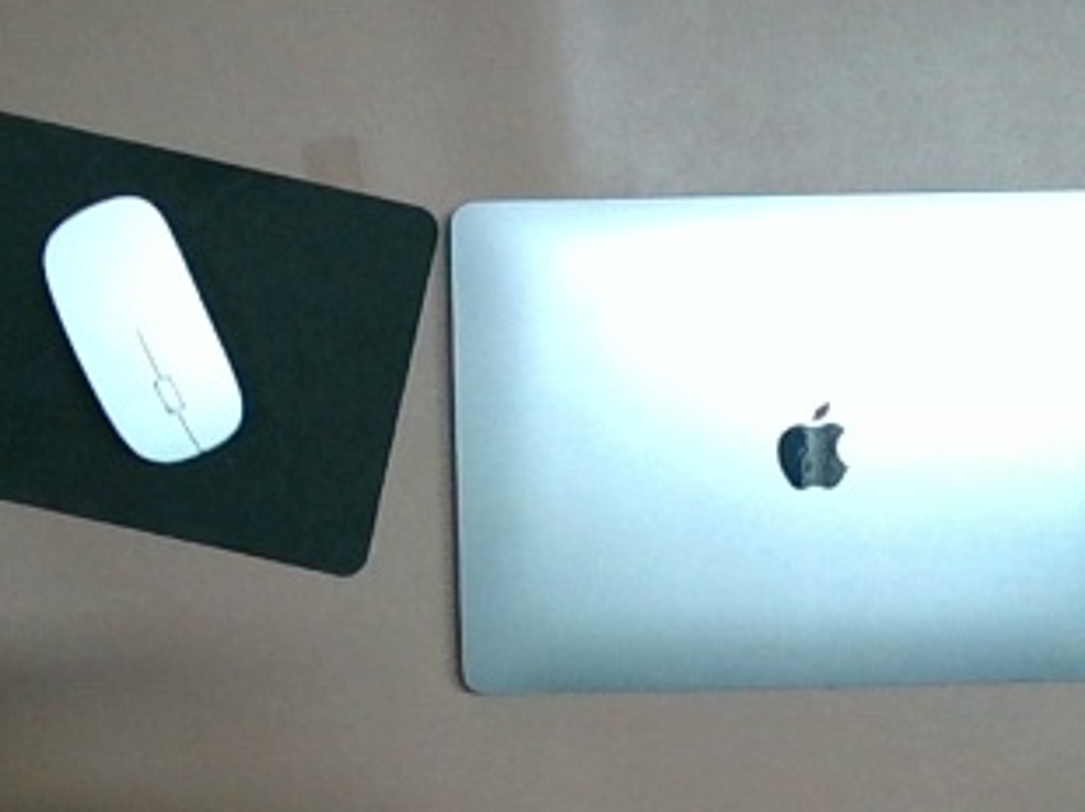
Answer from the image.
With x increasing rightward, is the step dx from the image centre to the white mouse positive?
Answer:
No.
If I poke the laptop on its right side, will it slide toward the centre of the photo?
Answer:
Yes.
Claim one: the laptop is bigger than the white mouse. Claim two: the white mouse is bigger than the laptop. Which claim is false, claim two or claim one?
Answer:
Claim two.
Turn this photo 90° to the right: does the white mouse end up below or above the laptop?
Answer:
Above.
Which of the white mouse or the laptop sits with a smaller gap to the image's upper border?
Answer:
The white mouse.
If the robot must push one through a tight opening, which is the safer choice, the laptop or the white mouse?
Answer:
The white mouse.
